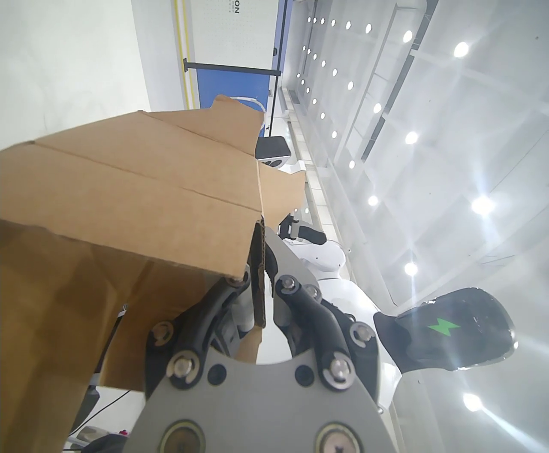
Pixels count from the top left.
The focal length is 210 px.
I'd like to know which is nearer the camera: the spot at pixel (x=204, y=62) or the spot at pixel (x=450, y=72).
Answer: The spot at pixel (x=204, y=62).
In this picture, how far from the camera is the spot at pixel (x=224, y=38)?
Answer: Approx. 2.22 m.
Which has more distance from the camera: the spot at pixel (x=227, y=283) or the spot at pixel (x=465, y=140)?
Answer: The spot at pixel (x=465, y=140).
